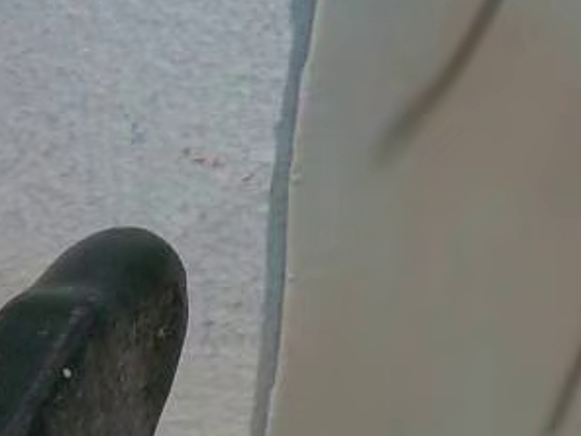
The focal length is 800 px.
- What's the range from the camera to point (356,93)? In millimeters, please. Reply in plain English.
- About 158 millimetres from the camera.
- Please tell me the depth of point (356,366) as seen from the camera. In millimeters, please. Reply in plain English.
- It's 181 millimetres away.
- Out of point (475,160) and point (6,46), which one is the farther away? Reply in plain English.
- The farther one is point (475,160).
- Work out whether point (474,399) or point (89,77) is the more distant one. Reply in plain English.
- point (474,399)
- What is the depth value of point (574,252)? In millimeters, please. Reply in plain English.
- Maybe 185 millimetres.
